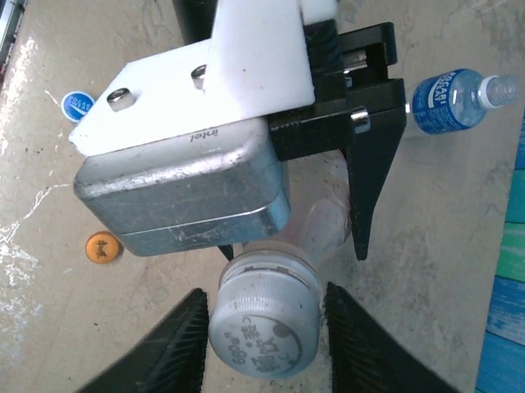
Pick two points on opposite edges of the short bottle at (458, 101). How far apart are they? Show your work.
Actual size: about 6.2 cm
Edges: (453, 71), (464, 129)
Apparent size = sqrt((464 - 453)^2 + (129 - 71)^2) = 59 px
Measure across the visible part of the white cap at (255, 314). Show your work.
Actual size: about 2.8 cm
Edges: (214, 311), (319, 319)
Apparent size = sqrt((319 - 214)^2 + (319 - 311)^2) = 105 px
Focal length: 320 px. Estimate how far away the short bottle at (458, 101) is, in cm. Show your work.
Distance from the camera = focal length * actual size / apparent size = 320 * 6.2 / 59 = 33.6 cm
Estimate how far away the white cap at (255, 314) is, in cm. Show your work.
Distance from the camera = focal length * actual size / apparent size = 320 * 2.8 / 105 = 8.5 cm
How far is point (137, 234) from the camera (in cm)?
6.9
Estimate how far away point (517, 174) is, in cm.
55.6
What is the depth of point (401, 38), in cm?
44.8
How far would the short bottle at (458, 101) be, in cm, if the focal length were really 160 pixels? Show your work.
Distance from the camera = focal length * actual size / apparent size = 160 * 6.2 / 59 = 16.8 cm
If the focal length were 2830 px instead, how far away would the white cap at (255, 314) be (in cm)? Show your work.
Distance from the camera = focal length * actual size / apparent size = 2830 * 2.8 / 105 = 75.5 cm
